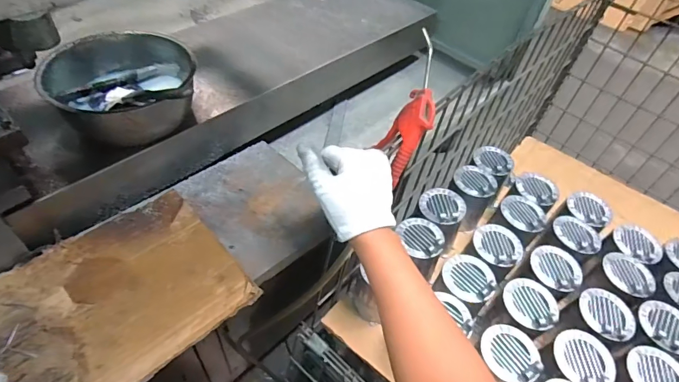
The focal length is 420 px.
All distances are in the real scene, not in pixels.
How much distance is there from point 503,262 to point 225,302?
477 millimetres

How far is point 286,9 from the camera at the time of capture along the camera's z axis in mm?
847

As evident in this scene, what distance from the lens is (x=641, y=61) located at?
104.5cm

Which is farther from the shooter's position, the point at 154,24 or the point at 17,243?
the point at 154,24

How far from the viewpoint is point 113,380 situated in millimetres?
399

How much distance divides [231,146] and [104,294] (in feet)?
0.971

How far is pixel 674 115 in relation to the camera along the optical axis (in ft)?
3.457

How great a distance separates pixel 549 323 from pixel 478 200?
28.2 cm

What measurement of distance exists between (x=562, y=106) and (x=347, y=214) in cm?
105.1

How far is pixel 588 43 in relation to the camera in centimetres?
109.4

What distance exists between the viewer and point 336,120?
80.7 centimetres

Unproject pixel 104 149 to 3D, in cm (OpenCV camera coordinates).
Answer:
(-33.9, -5.9, 59.5)

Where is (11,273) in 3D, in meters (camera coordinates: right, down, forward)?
(-0.377, 0.095, 0.468)

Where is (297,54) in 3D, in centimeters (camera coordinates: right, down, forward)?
(-7.3, -23.9, 72.9)

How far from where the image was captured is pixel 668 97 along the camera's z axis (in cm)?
104.2

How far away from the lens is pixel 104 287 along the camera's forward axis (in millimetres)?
461

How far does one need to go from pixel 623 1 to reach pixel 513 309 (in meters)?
0.825

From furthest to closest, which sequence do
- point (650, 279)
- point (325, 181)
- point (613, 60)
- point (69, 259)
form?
point (613, 60), point (650, 279), point (69, 259), point (325, 181)

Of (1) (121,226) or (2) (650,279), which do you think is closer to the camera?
(1) (121,226)

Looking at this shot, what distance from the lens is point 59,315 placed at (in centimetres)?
43.5

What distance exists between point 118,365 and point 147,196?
24.6 cm

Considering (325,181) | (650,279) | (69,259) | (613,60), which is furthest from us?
(613,60)

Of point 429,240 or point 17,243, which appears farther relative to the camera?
point 429,240
